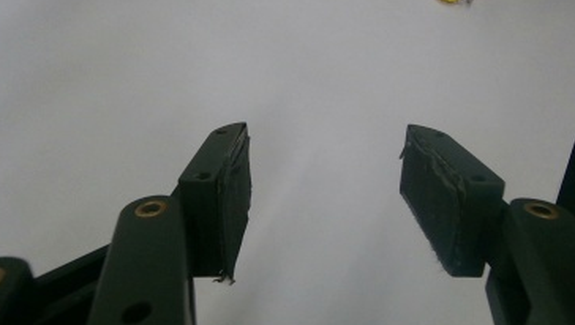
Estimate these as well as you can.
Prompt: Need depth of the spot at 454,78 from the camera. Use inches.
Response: 8.8

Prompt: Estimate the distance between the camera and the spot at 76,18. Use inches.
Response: 7.5

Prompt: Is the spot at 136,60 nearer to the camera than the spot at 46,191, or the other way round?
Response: spot at 46,191

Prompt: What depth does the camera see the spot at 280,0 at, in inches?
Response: 8.6

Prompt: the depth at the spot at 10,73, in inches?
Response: 7.0

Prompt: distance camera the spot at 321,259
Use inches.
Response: 6.9

